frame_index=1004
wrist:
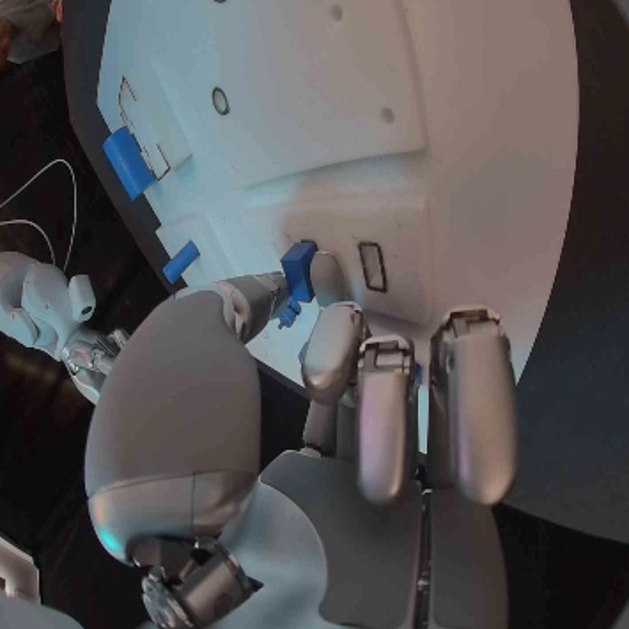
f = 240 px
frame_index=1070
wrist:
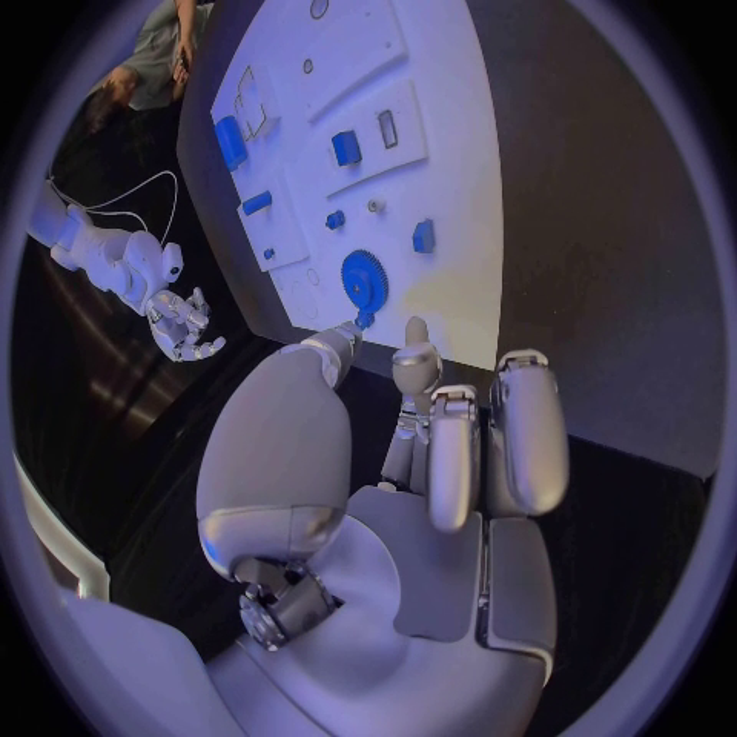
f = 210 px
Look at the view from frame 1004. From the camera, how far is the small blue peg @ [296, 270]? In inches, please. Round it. 5
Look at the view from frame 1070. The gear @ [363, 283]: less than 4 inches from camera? no
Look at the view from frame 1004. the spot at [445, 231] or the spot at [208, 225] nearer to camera spot at [445, 231]
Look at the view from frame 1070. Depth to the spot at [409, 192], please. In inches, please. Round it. 6
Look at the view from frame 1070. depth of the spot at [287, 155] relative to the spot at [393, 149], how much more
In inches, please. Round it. 2
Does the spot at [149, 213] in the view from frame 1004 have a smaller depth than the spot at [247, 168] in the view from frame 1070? no
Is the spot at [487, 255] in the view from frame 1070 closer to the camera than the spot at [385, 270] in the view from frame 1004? no
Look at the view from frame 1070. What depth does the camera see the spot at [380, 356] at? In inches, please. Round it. 12
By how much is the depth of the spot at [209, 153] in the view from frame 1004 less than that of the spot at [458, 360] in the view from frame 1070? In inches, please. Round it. 3
